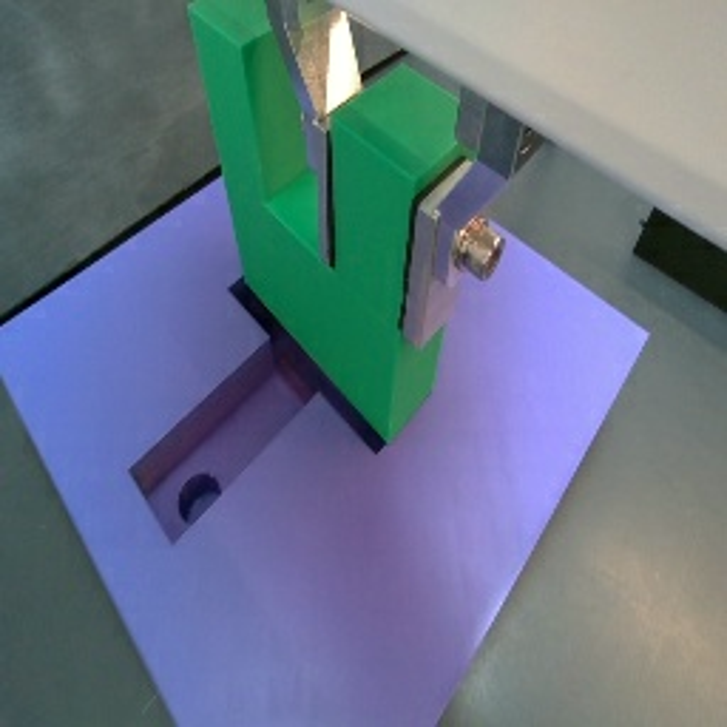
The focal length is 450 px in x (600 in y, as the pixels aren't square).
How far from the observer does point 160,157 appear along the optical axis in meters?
0.33

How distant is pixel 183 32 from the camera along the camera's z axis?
340 mm

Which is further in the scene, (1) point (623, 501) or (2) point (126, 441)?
(1) point (623, 501)

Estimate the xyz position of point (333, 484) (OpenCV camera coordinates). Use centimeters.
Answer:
(-0.9, 3.5, 17.9)

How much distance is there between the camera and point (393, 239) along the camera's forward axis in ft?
0.41

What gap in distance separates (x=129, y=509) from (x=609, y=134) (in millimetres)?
180

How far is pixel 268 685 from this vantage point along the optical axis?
0.14 metres

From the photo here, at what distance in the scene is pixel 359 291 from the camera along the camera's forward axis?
0.490 ft

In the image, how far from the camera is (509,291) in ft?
0.75

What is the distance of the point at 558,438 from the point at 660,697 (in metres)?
0.10

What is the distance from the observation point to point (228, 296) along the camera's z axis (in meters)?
0.23

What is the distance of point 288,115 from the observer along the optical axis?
16.2cm

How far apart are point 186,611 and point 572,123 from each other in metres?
0.16

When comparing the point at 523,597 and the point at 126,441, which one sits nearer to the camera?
the point at 126,441

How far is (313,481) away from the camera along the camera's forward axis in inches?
7.07

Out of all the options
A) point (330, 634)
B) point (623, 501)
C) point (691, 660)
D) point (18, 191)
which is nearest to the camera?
point (330, 634)

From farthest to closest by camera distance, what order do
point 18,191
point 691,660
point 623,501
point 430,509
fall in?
point 18,191
point 623,501
point 691,660
point 430,509

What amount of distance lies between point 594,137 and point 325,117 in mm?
82

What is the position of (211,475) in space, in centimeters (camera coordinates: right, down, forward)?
(-6.6, 3.8, 20.4)

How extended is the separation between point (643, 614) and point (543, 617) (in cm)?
4.7

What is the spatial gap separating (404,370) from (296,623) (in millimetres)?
77

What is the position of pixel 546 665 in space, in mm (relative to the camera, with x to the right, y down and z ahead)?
(85, 100, 196)

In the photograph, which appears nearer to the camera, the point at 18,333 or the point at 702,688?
the point at 702,688
